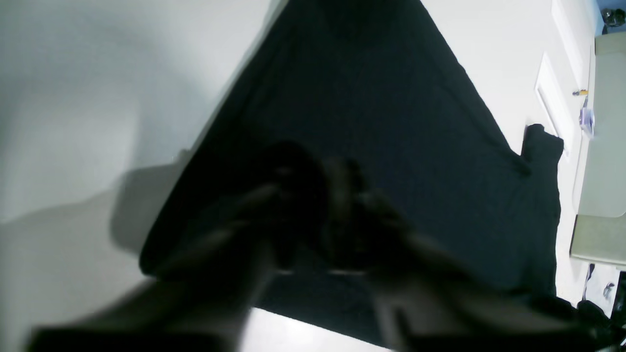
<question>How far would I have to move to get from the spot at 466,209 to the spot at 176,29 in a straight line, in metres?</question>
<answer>approximately 0.349 meters</answer>
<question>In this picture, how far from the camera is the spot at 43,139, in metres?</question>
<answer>approximately 0.126 meters</answer>
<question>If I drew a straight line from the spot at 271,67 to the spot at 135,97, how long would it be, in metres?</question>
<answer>approximately 0.089 meters</answer>
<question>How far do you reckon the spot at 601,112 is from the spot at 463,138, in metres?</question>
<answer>approximately 0.676 meters</answer>
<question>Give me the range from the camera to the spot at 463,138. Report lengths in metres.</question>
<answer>approximately 0.334 meters</answer>
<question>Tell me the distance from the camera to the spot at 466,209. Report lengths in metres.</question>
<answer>approximately 0.335 meters</answer>
